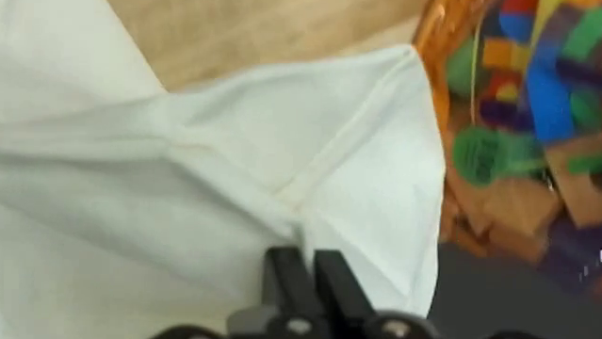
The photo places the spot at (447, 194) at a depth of 54.8 cm.
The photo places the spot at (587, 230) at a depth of 49.9 cm.
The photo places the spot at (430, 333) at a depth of 13.0 cm.
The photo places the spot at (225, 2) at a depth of 44.1 cm.
